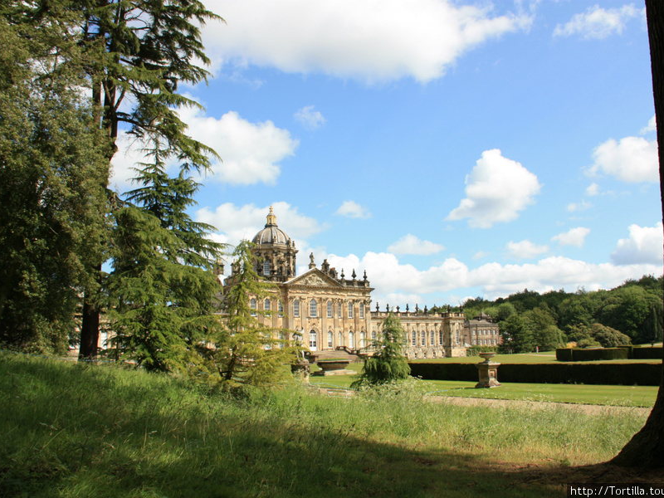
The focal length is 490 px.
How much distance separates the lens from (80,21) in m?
14.2

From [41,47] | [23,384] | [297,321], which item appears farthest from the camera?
[297,321]

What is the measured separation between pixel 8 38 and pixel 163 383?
9107mm

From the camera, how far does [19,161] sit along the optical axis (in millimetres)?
11512

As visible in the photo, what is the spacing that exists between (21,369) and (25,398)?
2.41 metres

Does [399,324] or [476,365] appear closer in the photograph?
[399,324]

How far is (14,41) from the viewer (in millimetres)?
11943

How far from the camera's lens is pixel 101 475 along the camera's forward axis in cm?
374

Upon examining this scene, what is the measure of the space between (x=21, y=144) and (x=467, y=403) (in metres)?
13.0

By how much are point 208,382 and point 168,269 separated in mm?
6567

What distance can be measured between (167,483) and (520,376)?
72.2 feet

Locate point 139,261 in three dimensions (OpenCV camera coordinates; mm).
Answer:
(-5873, 396, 15258)

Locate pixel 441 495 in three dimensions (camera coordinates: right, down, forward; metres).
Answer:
(0.95, 2.13, 4.26)

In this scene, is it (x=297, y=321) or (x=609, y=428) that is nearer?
(x=609, y=428)

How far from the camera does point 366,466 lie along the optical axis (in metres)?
5.16

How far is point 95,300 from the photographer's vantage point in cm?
1458

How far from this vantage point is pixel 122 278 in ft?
47.4

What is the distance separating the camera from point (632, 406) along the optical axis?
11.7m

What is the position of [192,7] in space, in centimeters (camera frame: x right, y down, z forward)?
(-450, -781, 1612)

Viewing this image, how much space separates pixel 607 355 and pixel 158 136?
3535 cm

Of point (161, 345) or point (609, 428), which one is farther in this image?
point (161, 345)

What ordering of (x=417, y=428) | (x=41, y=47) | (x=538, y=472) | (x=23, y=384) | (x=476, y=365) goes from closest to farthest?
(x=538, y=472) < (x=23, y=384) < (x=417, y=428) < (x=41, y=47) < (x=476, y=365)

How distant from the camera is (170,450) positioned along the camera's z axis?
4.58 metres
